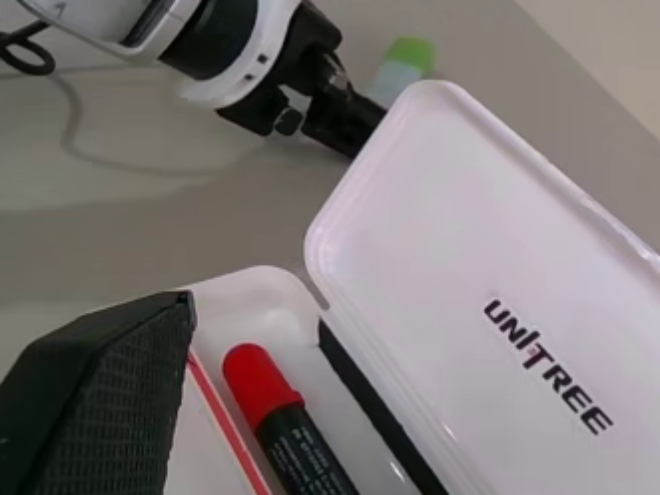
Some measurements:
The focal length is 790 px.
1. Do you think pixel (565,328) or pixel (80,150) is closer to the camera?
Pixel (565,328).
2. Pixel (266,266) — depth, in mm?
Roughly 330 mm.
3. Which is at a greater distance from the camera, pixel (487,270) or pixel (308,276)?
Pixel (308,276).
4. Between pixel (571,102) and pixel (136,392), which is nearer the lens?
Pixel (136,392).
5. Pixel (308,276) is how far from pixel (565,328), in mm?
Roughly 127 mm.
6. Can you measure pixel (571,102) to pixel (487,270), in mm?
Roughly 248 mm.
